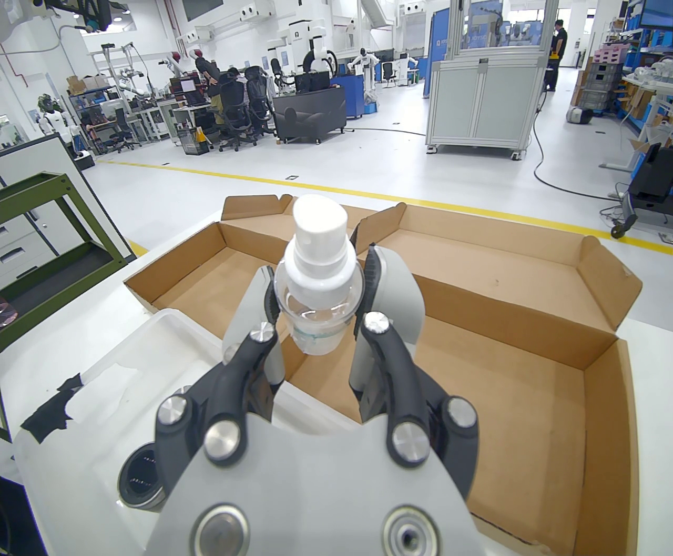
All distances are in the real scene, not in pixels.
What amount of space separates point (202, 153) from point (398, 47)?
14.096 feet

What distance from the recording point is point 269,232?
47.0cm

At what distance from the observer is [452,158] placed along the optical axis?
7.661ft

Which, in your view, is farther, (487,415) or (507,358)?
(507,358)

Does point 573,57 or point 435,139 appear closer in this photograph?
point 435,139

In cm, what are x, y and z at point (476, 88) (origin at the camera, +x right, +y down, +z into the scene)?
(122.5, -150.9, 198.9)

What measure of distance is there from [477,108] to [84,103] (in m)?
6.356

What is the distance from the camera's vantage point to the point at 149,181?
10.324 feet

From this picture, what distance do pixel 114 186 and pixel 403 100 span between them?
483.3cm

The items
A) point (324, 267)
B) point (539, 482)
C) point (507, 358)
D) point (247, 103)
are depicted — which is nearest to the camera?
point (324, 267)

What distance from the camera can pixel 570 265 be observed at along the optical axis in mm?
379

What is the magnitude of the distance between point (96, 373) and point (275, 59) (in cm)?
411.1

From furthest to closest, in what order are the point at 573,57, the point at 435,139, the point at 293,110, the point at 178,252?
the point at 573,57
the point at 293,110
the point at 435,139
the point at 178,252

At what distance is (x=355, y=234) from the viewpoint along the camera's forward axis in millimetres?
379

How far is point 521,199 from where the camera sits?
1.604m

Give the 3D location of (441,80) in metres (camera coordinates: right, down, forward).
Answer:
(1.006, -1.701, 2.160)

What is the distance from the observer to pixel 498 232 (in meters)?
0.438

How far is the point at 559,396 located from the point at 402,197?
5.781ft

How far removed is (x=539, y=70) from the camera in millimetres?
1668

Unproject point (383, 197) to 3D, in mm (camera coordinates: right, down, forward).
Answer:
(402, -542, 1906)

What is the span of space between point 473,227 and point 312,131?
134.20 inches

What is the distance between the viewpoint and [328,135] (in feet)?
12.180

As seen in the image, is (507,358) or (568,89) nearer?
(507,358)
